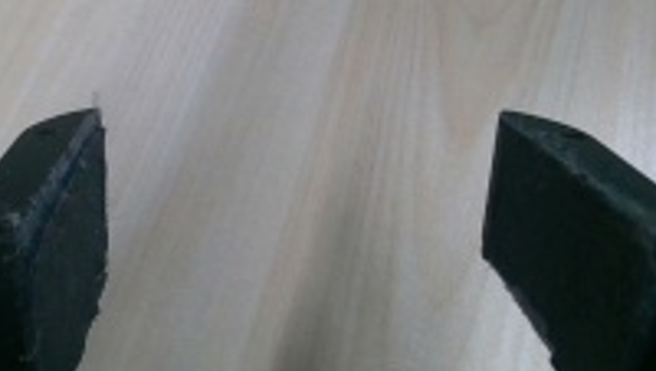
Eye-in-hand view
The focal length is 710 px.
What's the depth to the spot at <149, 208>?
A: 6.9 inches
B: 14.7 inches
A

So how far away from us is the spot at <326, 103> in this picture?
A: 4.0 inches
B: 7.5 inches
B

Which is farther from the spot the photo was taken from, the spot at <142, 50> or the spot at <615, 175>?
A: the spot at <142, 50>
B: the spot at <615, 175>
A

